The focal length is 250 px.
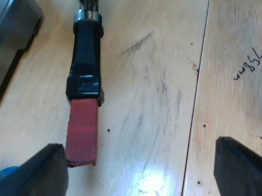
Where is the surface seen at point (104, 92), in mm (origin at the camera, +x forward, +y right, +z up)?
(335, -40, 16)

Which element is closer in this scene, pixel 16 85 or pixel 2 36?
pixel 2 36

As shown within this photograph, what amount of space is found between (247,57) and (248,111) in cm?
8.5

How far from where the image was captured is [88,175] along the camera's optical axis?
0.29 m

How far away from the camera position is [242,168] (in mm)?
93

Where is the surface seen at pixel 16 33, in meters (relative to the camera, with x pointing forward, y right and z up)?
(0.327, -0.154, 0.093)

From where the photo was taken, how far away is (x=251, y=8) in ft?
1.31

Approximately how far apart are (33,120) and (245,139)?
265mm

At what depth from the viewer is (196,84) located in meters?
0.34

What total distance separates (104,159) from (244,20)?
29.9 centimetres

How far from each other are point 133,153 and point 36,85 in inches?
6.38

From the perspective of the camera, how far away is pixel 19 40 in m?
0.34

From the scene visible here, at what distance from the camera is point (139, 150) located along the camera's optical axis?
301 mm

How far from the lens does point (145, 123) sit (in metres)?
0.32

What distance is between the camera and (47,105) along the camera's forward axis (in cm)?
32.7

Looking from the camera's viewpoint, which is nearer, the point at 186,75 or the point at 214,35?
the point at 186,75

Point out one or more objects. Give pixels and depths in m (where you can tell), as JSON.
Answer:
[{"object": "wooden table", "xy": [163, 102], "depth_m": 0.328}, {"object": "dark handle", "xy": [86, 49]}, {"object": "holder", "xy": [84, 86]}]
